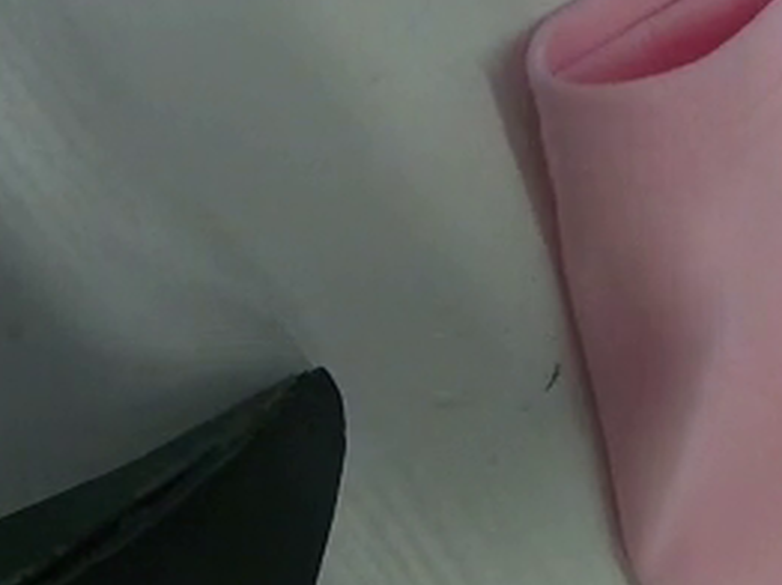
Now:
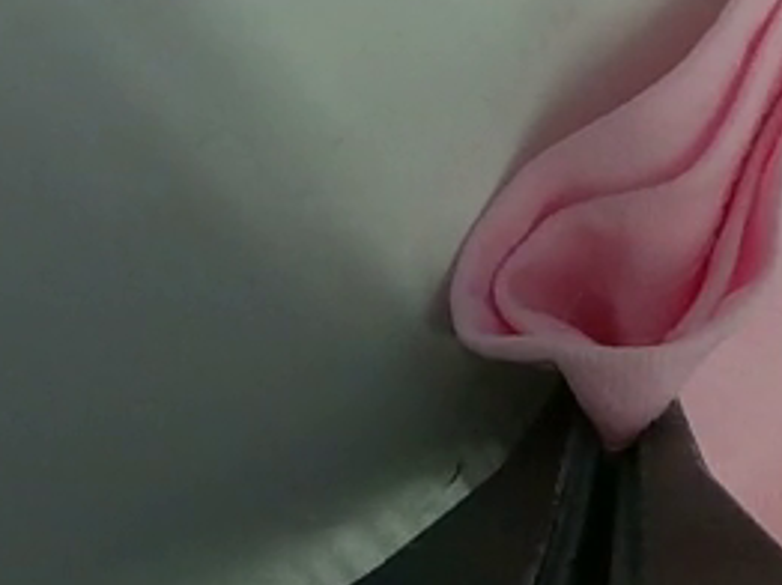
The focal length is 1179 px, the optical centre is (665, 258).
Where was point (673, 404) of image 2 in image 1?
moved
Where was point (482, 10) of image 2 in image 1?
out of view
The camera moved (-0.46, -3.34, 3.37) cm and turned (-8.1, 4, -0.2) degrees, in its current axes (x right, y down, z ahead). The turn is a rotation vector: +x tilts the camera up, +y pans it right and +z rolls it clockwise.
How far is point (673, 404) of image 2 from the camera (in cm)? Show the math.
In image 1: it moved, so can't triangulate
Depth by eye ~ 13.1 cm
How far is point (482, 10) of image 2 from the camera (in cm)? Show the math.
In image 1: out of view, so can't triangulate
Depth by eye ~ 12.2 cm
